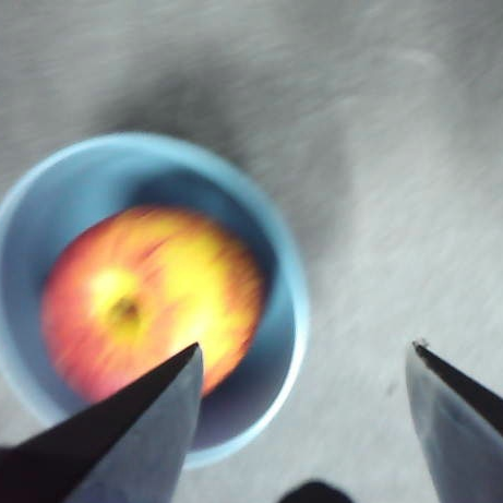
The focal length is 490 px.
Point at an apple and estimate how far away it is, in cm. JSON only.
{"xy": [147, 297], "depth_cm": 16.9}
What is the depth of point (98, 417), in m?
0.089
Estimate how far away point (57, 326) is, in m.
0.177
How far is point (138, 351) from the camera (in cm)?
17.3
